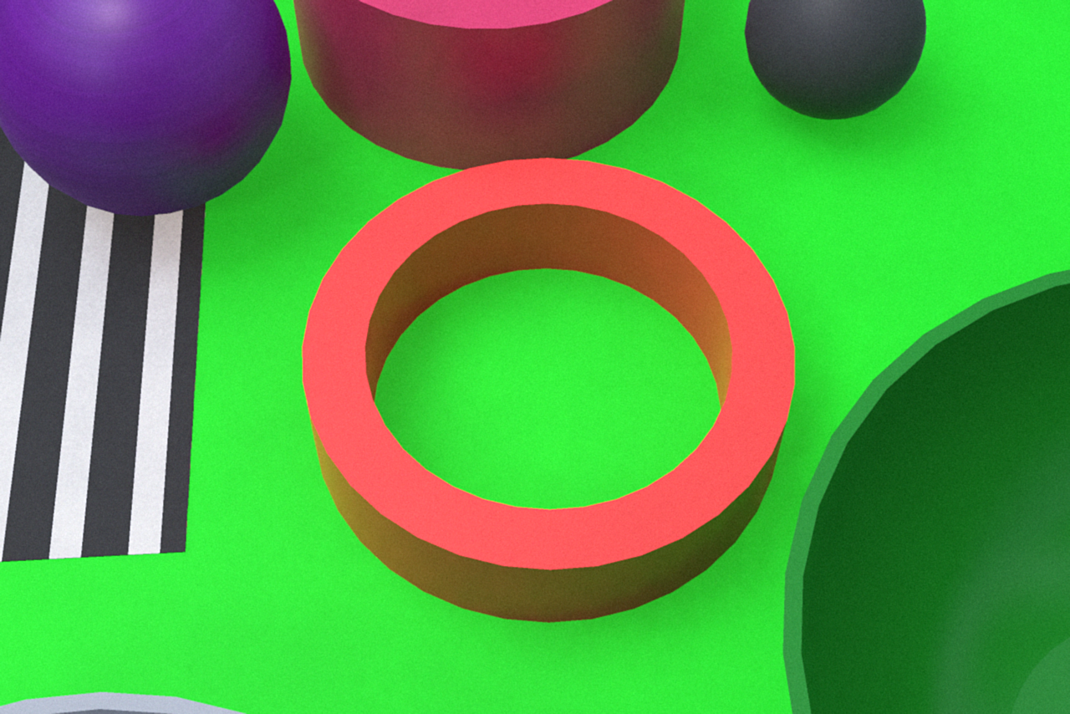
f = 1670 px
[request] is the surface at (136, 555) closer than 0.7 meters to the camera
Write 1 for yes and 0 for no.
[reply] 1
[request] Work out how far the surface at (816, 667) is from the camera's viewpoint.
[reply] Approximately 0.287 meters
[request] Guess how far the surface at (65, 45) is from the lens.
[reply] Approximately 0.342 meters
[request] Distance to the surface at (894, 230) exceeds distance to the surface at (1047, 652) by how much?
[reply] Approximately 0.063 meters
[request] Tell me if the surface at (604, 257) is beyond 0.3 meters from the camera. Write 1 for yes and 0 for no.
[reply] 1
